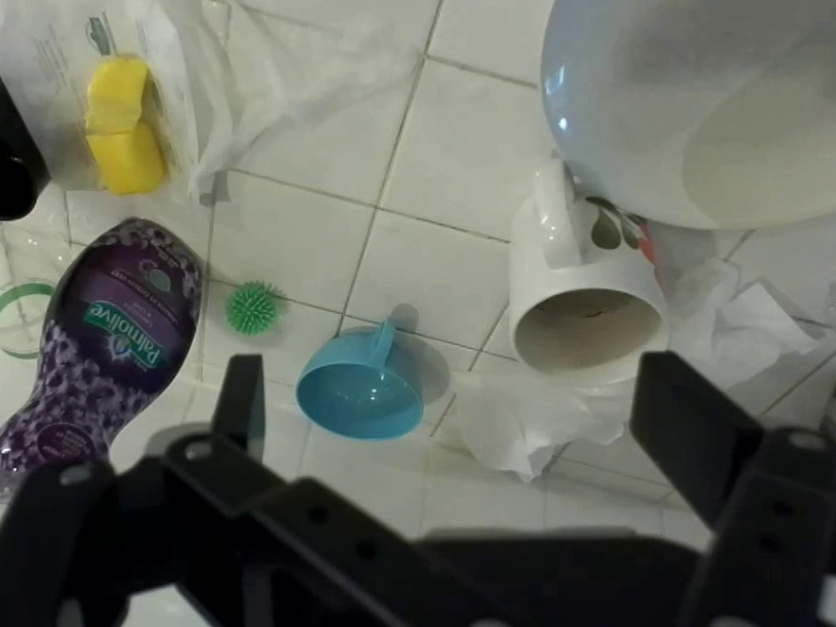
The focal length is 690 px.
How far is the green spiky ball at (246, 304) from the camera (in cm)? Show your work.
True size ≈ 4.1 cm
Endpoints: (229, 293), (275, 323)
Size in pixels = √((275 − 229)² + (323 − 293)²) = 55 px
Distance from the camera = focal length × true size ÷ size in pixels = 690 × 4.1 ÷ 55 = 51.4 cm
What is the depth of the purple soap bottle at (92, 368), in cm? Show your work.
True size ≈ 8.2 cm
Endpoints: (39, 344), (156, 398)
Size in pixels = √((156 − 39)² + (398 − 344)²) = 129 px
Distance from the camera = focal length × true size ÷ size in pixels = 690 × 8.2 ÷ 129 = 43.9 cm
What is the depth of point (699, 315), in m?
0.460
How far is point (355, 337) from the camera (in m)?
0.537
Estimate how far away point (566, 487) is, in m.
0.637
